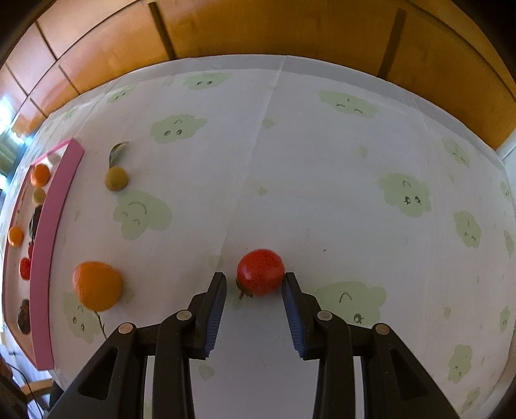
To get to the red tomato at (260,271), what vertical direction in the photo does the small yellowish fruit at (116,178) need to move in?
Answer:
Down
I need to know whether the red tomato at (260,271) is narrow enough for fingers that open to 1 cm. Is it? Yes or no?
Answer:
No
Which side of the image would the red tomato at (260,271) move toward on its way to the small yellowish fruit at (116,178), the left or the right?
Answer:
Left
